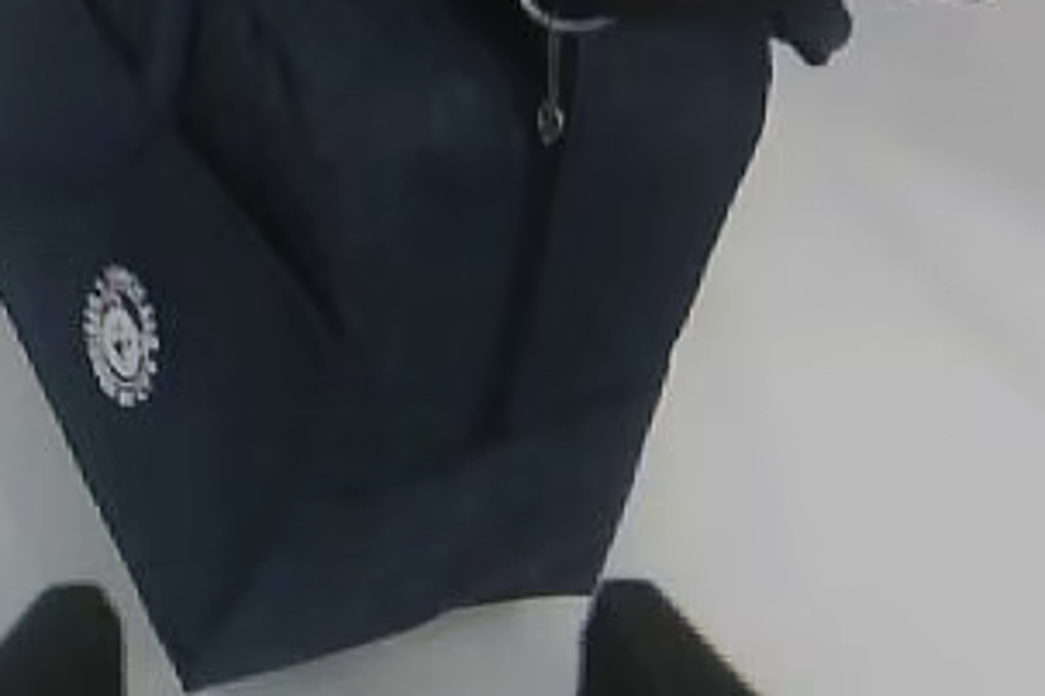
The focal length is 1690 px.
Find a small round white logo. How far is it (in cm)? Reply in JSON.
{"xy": [122, 315], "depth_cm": 39.3}
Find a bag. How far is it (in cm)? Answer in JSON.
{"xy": [343, 322], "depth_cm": 32.8}
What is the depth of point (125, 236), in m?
0.384
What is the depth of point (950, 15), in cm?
62.7
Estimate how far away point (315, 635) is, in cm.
40.0
